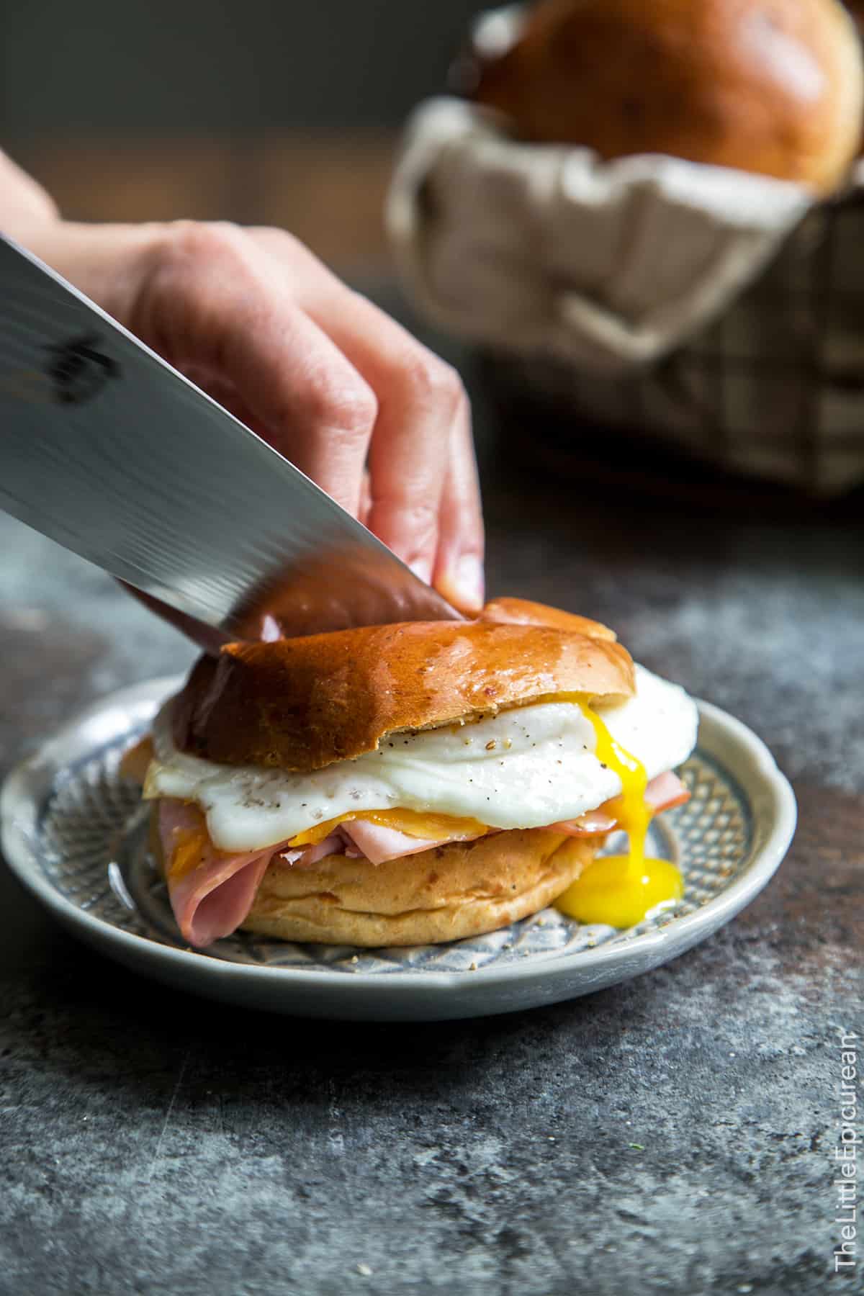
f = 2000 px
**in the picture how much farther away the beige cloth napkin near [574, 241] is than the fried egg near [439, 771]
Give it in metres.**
about 0.301 m

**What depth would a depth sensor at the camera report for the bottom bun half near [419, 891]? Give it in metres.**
about 0.429 m

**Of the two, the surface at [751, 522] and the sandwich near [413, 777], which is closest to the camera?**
the sandwich near [413, 777]

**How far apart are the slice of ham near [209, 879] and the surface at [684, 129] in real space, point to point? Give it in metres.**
about 0.402 m

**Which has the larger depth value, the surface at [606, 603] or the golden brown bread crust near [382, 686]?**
the surface at [606, 603]

